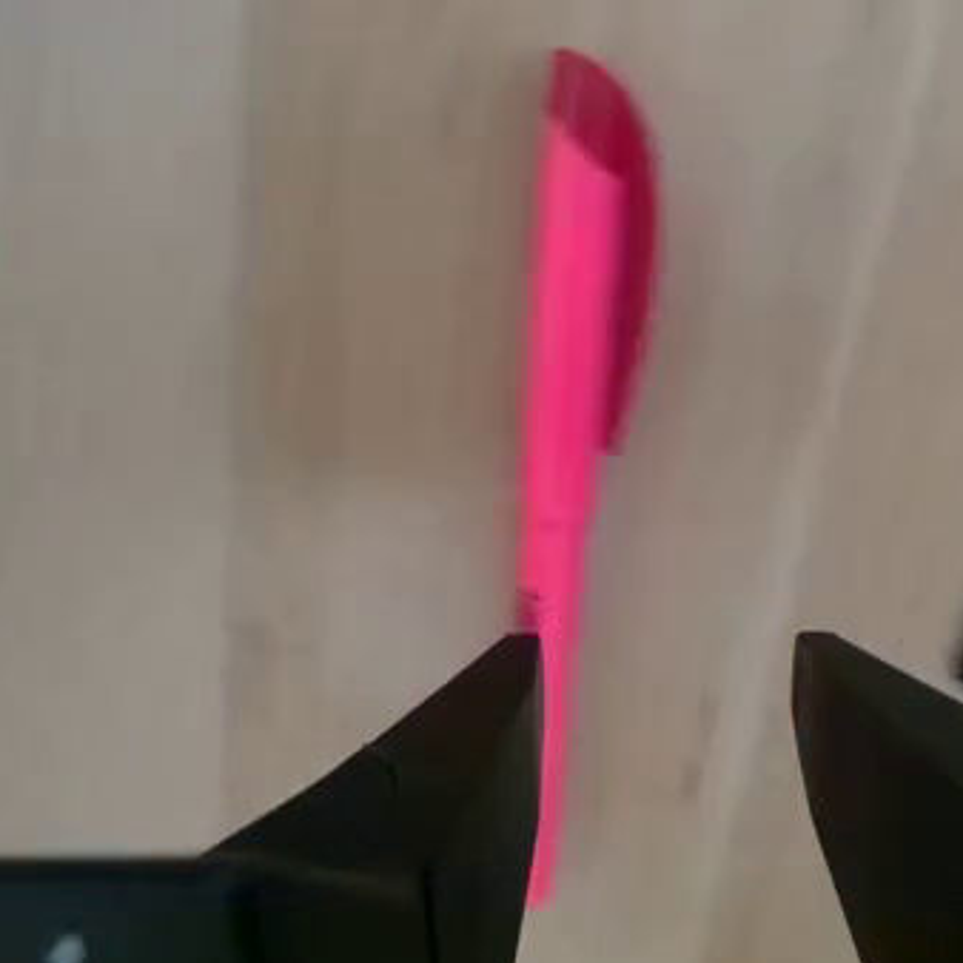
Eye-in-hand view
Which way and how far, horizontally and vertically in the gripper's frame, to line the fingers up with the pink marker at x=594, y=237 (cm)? You'd move 1.0 cm left and 4.9 cm up.
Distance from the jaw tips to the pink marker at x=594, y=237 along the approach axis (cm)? 3.2 cm along the approach axis.
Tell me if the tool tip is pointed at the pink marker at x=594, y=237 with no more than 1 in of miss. no
